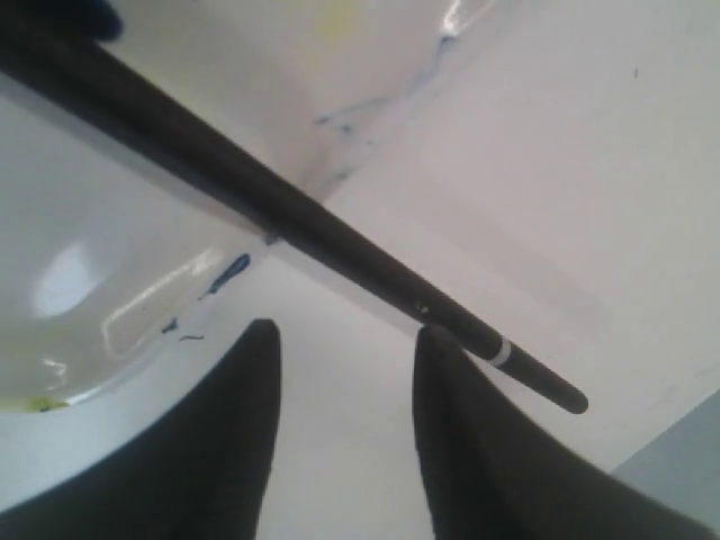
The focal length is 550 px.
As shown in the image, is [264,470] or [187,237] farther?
[187,237]

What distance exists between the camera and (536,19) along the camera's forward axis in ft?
0.452

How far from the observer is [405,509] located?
25.5 centimetres

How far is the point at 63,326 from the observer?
141mm

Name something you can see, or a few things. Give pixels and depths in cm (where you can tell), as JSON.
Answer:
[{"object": "tray", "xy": [114, 259], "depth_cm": 13.7}, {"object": "brush", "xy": [282, 219]}]

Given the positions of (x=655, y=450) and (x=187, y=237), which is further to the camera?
(x=655, y=450)

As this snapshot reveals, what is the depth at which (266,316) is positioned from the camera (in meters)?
0.161

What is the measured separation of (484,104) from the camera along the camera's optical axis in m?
0.146

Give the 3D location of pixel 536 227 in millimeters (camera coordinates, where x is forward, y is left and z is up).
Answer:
(180, -58, 5)

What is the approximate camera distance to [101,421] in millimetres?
163

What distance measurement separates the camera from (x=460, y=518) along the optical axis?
0.084 meters

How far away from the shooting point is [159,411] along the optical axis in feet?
0.553

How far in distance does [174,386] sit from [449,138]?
0.350 feet

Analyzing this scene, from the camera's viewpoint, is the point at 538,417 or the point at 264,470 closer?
the point at 264,470

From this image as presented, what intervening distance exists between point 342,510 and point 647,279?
156mm

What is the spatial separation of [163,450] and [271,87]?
0.082 meters

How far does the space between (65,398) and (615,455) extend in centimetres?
26.5

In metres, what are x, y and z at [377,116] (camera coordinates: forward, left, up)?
(0.136, -0.005, 0.031)
